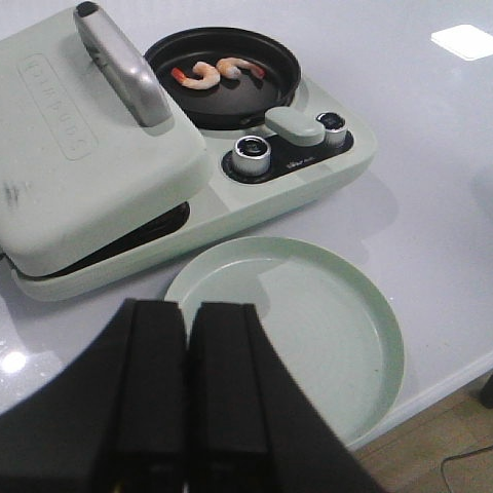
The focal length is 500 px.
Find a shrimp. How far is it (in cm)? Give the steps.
Location: (229, 67)
Edges: (217, 68), (261, 68)
Apparent span = 261 - 217 = 44 px
Real span: about 4.9 cm
Distance from the camera = focal length * real span / apparent span = 500 * 4.9 / 44 = 55.7 cm
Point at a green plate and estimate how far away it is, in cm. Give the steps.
Location: (330, 324)
Edges: (208, 249), (397, 391)
Apparent span = sqrt((397 - 208)^2 + (391 - 249)^2) = 236 px
Real span: about 17.7 cm
Distance from the camera = focal length * real span / apparent span = 500 * 17.7 / 236 = 37.5 cm
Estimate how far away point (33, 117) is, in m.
0.41
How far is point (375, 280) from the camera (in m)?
0.44
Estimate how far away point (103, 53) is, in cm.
38.2
